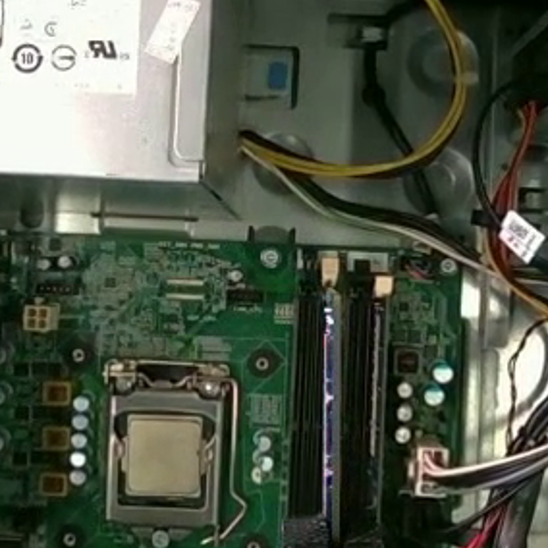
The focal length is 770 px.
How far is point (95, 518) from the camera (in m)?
0.309
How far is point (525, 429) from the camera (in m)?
0.261
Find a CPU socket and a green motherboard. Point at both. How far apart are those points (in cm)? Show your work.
CPU socket: pixel (168, 406), depth ≈ 30.7 cm
Green motherboard: pixel (95, 390), depth ≈ 31.0 cm
Gap in the image plane ≈ 3.1 cm
Depth gap = 31.0 − 30.7 = 0.3 cm
Total distance = √(gap in the image plane² + depth gap²) = √(3.1² + 0.3²) = 3.1 cm
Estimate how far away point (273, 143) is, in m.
0.300
